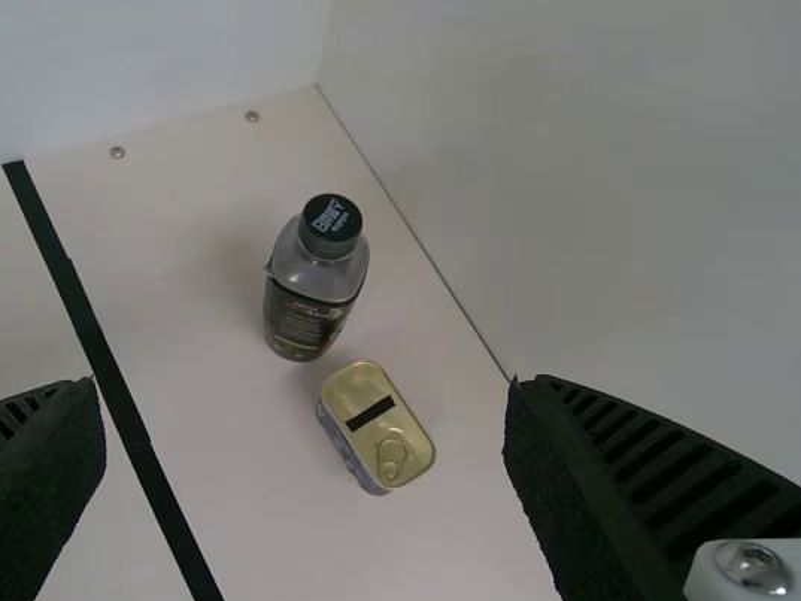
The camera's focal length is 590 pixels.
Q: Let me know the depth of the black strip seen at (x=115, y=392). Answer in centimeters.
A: 46.2 centimeters
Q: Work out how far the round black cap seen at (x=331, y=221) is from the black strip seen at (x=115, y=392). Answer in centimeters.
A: 22.8 centimeters
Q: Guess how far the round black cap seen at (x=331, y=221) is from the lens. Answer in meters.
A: 0.367 meters
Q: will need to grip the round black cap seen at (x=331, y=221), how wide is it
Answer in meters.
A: 0.037 meters
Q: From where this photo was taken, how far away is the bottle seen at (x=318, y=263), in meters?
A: 0.384 meters
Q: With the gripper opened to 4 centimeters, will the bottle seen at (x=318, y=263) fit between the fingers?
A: No
